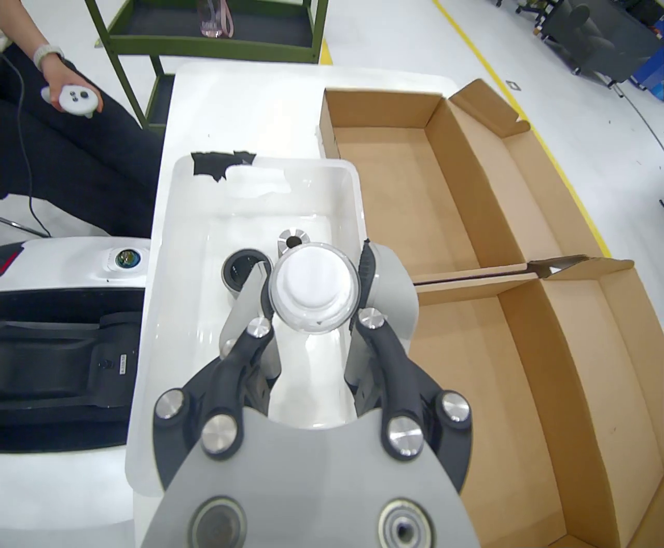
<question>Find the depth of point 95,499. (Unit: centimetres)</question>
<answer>36.9 cm.</answer>
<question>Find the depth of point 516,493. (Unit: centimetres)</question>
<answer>25.7 cm.</answer>
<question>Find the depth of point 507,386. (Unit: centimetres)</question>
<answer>30.3 cm.</answer>
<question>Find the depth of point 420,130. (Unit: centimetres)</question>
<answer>46.3 cm.</answer>
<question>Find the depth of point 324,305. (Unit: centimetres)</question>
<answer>10.0 cm.</answer>
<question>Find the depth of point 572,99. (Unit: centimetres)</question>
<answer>187.7 cm.</answer>
